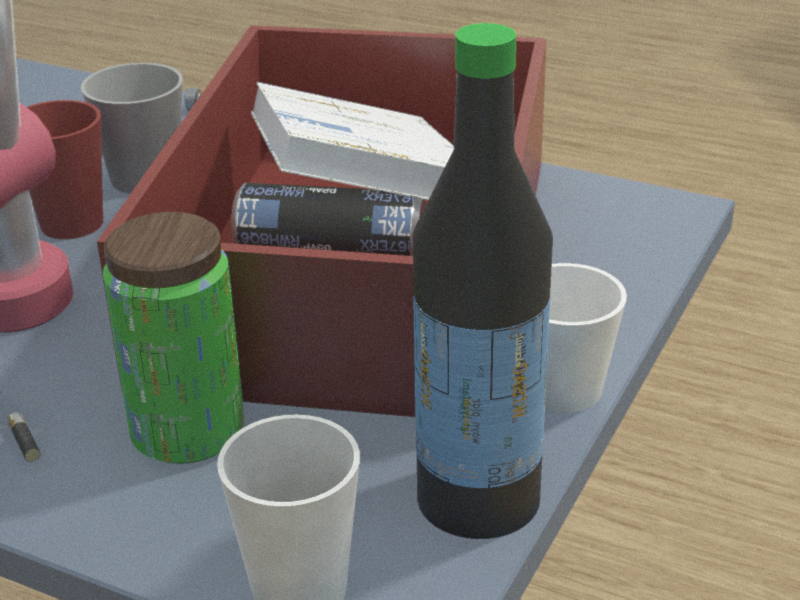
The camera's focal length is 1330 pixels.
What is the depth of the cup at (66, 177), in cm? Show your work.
Physical size ≈ 11.5 cm
Edge pixels: (63, 100), (69, 238)
Apparent size = √((69 - 63)² + (238 - 100)²) = 138 px
Depth = focal length × physical size / apparent size = 1330 × 11.5 / 138 = 110.8 cm
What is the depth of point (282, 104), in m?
1.00
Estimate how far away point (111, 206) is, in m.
1.14
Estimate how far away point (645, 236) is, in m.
1.08
